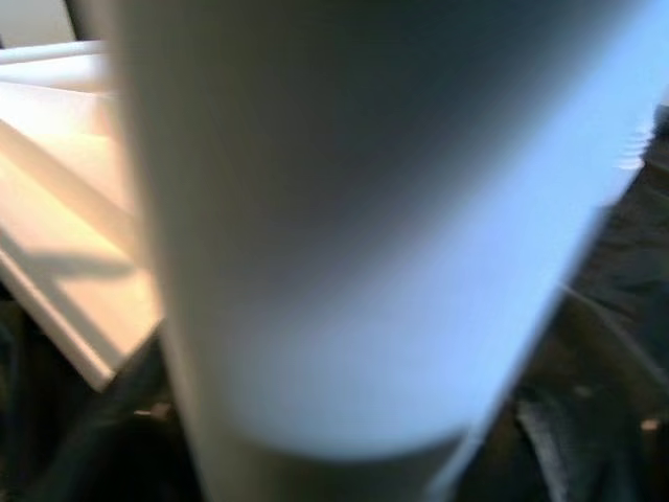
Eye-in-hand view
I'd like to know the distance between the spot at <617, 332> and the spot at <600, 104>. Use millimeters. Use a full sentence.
The actual distance between the spot at <617, 332> and the spot at <600, 104> is close to 37 millimeters.
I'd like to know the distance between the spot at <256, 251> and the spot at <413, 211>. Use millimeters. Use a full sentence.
The actual distance between the spot at <256, 251> and the spot at <413, 211> is close to 21 millimeters.
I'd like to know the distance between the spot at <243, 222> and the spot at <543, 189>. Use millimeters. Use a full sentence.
The actual distance between the spot at <243, 222> and the spot at <543, 189> is close to 39 millimeters.
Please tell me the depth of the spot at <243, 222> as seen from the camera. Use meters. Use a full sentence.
Measured from the camera, the spot at <243, 222> is 0.051 meters away.
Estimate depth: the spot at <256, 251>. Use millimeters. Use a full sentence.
Along the camera's viewing axis, the spot at <256, 251> is 55 millimeters out.
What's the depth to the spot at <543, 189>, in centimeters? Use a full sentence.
The camera sees the spot at <543, 189> at a depth of 5.5 centimeters.
